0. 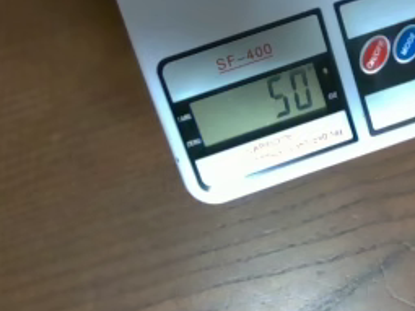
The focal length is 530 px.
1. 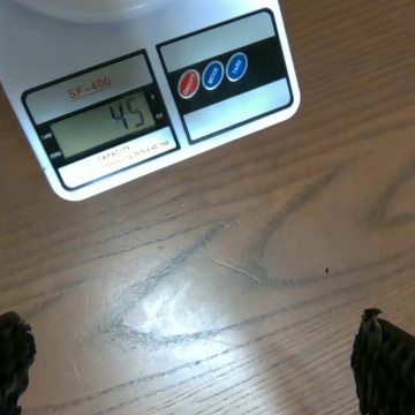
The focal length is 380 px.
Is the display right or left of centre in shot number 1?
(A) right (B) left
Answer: (B)
